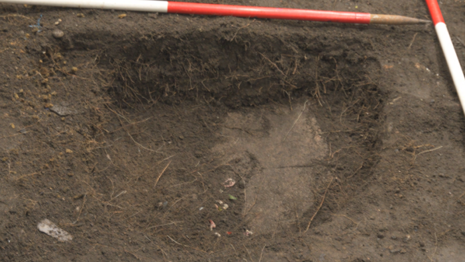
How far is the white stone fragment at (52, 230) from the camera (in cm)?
190.6
